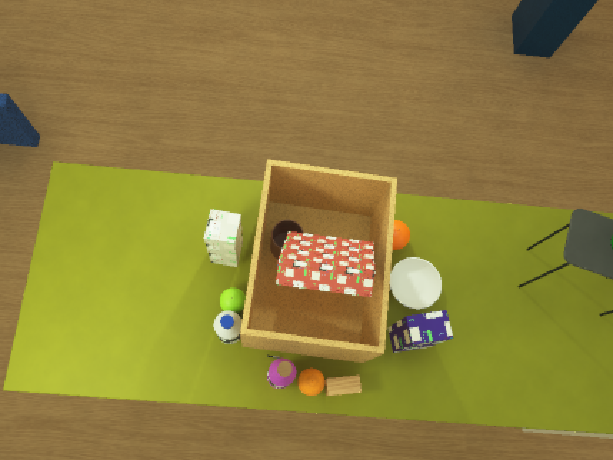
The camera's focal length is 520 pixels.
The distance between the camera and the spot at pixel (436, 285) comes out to 1.34 meters.
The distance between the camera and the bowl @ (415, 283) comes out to 1.35 meters.
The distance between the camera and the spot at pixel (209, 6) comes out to 2.41 meters.
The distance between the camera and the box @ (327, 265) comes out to 1.08 meters.
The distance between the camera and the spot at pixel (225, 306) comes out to 1.24 meters.
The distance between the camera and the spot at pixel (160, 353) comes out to 1.24 meters.
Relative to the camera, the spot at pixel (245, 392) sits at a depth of 1.23 meters.
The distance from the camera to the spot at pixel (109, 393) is 1.19 meters.
